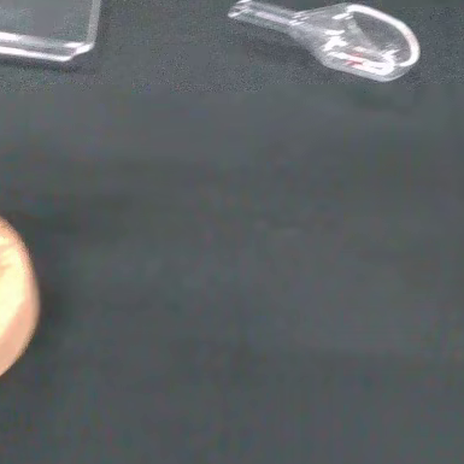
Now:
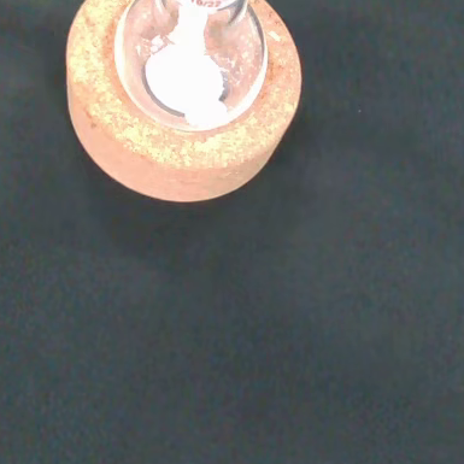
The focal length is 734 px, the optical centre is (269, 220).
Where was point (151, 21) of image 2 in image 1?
out of view
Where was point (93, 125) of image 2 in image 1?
out of view
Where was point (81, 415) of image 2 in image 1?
out of view
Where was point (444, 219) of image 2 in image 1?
[197, 358]
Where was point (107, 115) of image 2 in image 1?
out of view
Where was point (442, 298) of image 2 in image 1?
[202, 431]
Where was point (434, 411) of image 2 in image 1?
out of view
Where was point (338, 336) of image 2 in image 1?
out of view
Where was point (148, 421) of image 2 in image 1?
out of view
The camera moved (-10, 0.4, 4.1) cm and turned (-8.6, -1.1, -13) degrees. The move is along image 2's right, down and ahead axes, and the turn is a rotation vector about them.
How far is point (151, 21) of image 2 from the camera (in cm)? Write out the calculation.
Same point in image 1: out of view, so can't triangulate
Estimated depth ≈ 23.3 cm
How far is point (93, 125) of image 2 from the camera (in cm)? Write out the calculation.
Same point in image 1: out of view, so can't triangulate
Estimated depth ≈ 24.0 cm
